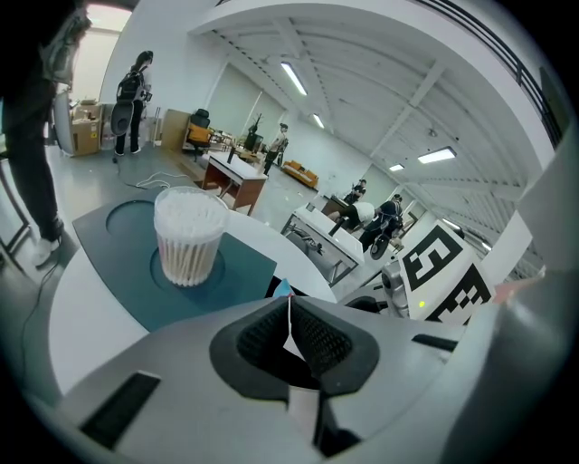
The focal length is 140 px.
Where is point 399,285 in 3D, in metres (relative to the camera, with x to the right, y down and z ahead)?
(0.120, 0.059, 0.120)

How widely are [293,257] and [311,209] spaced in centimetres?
78.7

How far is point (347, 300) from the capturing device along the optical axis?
186mm

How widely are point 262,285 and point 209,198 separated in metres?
0.121

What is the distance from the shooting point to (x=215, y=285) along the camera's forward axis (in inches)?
5.46

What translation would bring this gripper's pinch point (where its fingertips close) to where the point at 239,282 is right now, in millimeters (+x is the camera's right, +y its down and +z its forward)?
(-69, 10, 46)

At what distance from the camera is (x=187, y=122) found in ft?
7.869

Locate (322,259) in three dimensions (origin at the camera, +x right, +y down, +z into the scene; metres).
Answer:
(0.372, 0.324, 1.483)

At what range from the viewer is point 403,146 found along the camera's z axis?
2769mm

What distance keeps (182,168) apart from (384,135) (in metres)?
4.646

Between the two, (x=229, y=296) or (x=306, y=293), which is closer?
(x=229, y=296)

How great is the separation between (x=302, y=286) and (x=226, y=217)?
245 millimetres

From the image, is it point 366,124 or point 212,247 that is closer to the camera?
point 212,247

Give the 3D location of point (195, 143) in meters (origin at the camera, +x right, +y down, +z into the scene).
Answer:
(-2.293, -2.141, 2.660)

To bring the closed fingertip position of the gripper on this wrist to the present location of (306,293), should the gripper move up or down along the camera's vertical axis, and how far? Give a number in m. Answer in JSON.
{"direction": "down", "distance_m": 0.085}

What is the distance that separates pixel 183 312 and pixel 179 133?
4264 mm

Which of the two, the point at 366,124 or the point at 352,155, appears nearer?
the point at 366,124

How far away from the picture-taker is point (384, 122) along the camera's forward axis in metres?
2.426

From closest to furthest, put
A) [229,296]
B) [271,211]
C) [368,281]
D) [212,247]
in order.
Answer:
[212,247], [229,296], [368,281], [271,211]

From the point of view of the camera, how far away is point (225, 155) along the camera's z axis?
144.7 centimetres

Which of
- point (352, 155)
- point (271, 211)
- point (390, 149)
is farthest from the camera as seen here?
point (352, 155)

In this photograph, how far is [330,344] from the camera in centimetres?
6.3

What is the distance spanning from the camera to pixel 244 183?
125.6 centimetres

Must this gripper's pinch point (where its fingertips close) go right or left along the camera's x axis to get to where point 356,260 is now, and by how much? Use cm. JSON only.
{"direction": "right", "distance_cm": 55.7}

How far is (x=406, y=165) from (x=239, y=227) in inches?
224.84

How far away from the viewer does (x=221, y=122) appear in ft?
11.130

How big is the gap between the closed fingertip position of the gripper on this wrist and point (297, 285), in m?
0.196
